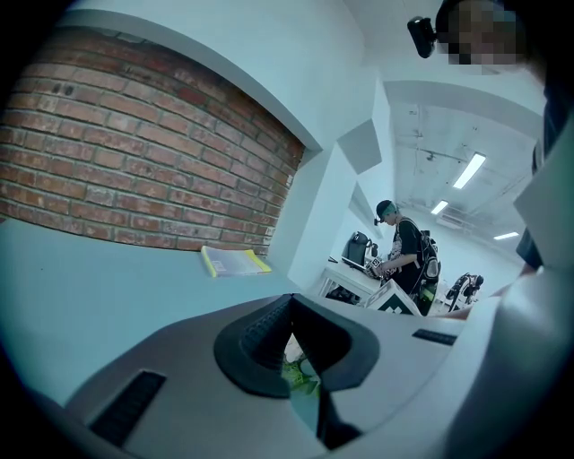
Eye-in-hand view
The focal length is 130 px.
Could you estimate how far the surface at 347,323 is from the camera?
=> 6.1 centimetres
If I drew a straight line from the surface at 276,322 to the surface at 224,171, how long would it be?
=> 55.8 centimetres
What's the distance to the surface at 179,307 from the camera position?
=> 23.3 centimetres
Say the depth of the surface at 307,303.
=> 8.8 centimetres
